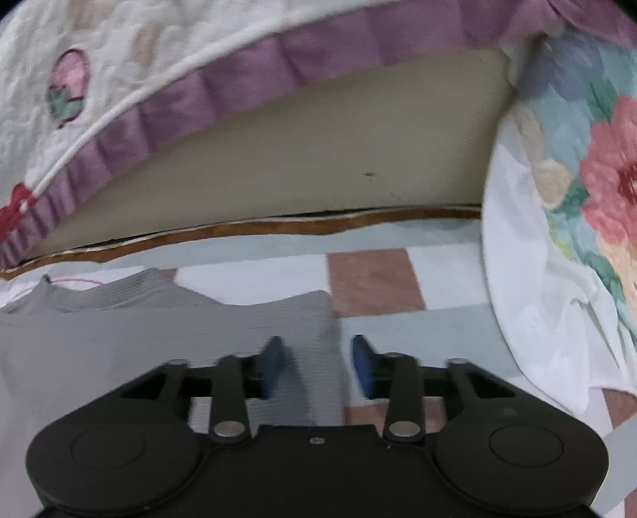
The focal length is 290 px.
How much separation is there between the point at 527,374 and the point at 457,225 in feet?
0.504

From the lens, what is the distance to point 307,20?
0.434 feet

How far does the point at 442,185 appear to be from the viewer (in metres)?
0.254

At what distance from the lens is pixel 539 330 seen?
16.8 cm

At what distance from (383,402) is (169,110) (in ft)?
0.801

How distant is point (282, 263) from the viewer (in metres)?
0.247

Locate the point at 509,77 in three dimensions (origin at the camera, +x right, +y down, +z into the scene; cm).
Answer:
(15.8, -16.5, 16.5)

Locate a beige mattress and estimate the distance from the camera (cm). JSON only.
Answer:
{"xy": [318, 159], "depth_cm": 23.6}

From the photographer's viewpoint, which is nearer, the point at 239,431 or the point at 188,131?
the point at 239,431

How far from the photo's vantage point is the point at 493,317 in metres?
0.191

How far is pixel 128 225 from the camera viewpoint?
275 millimetres

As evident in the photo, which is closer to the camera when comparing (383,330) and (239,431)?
(239,431)

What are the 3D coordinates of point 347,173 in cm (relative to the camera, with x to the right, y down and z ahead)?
(2.6, -9.0, 24.8)

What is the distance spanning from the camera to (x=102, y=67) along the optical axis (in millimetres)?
146

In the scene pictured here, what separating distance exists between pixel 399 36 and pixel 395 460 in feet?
0.662

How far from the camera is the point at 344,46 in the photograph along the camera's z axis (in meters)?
0.142

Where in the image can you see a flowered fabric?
(577,159)

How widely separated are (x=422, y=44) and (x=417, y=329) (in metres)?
0.188
